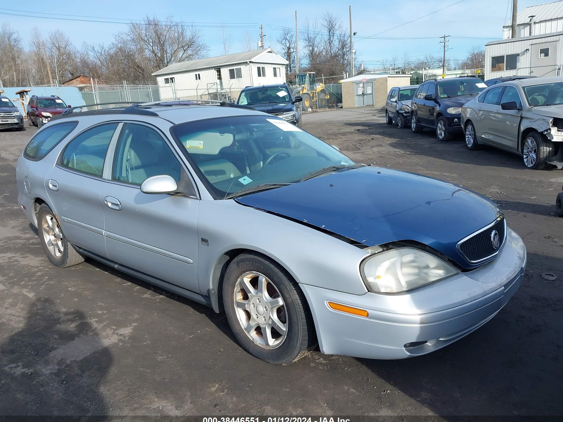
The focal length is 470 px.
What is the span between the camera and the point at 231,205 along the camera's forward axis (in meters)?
3.25

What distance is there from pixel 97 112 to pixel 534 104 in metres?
8.15

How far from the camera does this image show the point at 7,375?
3168mm

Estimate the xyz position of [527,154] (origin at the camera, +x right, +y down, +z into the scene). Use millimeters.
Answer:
(4760, -1104, 9113)

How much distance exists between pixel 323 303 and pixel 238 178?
1317 millimetres

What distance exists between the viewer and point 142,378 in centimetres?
308

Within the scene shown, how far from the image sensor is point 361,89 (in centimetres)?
4106

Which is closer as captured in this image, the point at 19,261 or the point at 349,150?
the point at 19,261

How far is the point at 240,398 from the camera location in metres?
2.82

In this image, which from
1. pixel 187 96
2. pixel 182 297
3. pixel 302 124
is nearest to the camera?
pixel 182 297

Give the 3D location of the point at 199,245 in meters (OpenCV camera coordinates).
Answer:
(-0.58, 0.25, 3.35)

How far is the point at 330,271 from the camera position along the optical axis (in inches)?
105

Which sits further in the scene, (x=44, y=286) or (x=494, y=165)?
(x=494, y=165)

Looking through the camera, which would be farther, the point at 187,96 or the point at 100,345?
the point at 187,96

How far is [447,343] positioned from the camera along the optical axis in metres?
2.73

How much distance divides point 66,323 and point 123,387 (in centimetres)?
120

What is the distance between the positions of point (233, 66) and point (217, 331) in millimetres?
47974

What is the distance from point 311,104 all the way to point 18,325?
3999 centimetres

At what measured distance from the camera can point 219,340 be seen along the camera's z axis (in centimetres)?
351

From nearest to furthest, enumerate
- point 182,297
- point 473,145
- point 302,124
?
point 182,297
point 473,145
point 302,124

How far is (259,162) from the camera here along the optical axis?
12.7 feet

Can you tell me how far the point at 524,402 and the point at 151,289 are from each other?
325 centimetres

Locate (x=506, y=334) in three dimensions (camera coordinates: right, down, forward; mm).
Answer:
(1589, 868, 3320)
